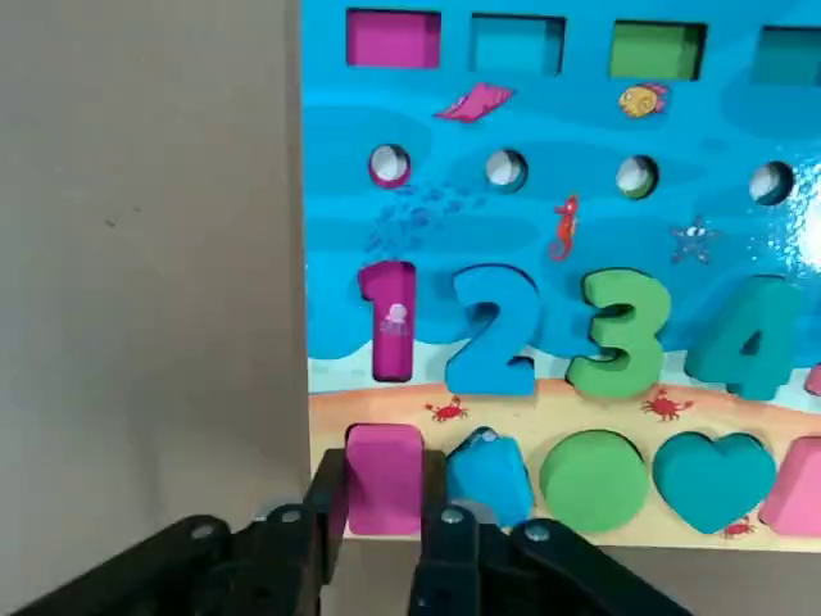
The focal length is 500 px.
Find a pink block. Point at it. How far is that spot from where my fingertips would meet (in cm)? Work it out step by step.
Where the fingertips would meet: at (386, 476), depth: about 15.6 cm
Pink block: at (382, 452), depth: about 15.3 cm
Forward = object depth - fingertip depth = 15.3 - 15.6 = -0.3 cm
Right of the fingertips: about -0.1 cm
Down from the fingertips: about -0.8 cm
Distance = sqrt(forward^2 + right^2 + down^2) = sqrt((-0.3)^2 + (-0.1)^2 + (-0.8)^2) = 0.9 cm
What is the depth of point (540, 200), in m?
0.145
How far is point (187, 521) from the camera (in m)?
0.104
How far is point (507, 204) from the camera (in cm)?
14.5
